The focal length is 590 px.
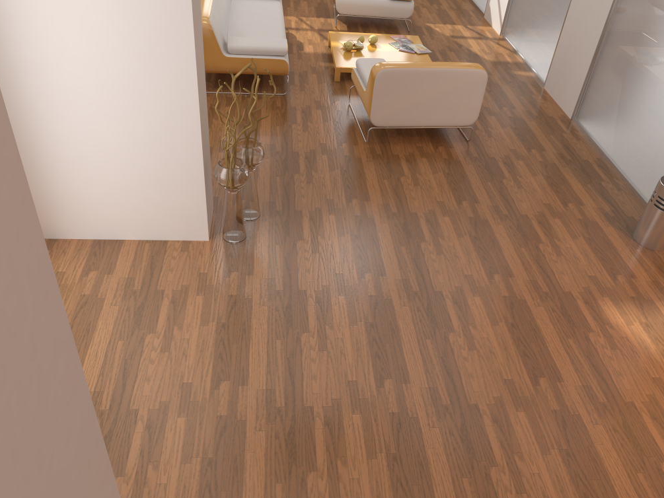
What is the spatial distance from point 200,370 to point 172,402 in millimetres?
220

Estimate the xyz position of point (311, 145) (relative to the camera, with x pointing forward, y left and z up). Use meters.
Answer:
(4.71, 0.16, 0.83)

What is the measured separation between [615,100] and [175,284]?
149 inches

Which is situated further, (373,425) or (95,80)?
(95,80)

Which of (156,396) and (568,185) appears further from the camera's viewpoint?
(568,185)

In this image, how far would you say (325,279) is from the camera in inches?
137

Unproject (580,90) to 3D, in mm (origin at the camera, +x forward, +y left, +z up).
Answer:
(5295, -2245, 1430)

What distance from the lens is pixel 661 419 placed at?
2857 mm

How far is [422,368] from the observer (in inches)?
118

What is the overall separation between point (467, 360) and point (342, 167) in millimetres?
1968

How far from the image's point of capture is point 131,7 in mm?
2766

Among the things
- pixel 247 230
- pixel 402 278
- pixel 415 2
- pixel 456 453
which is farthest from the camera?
pixel 415 2

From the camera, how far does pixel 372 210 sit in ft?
13.3

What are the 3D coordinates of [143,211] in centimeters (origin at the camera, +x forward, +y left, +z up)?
(349, 113, 23)

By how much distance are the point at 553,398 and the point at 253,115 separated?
2241 millimetres

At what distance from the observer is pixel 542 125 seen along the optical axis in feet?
17.5

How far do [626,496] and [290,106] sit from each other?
3.93m

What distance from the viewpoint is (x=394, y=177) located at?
174 inches

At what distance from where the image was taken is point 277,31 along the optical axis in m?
5.69

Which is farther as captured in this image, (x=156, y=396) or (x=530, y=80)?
(x=530, y=80)

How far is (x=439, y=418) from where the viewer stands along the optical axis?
2.76 metres

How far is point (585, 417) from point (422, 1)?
22.2 feet

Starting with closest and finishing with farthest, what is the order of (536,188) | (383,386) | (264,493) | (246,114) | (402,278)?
(264,493), (383,386), (402,278), (536,188), (246,114)
